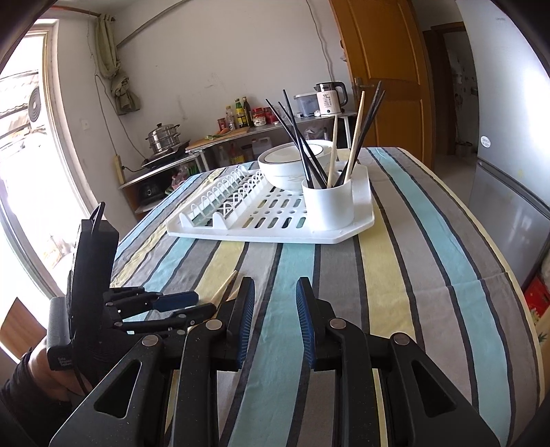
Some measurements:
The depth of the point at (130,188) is 1.4 meters.
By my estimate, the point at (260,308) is 0.2 meters from the camera.
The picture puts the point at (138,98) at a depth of 1.3 meters.
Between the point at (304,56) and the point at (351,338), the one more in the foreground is the point at (351,338).
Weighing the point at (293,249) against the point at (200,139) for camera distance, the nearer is the point at (293,249).
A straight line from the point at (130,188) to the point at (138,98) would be 0.9 meters long.
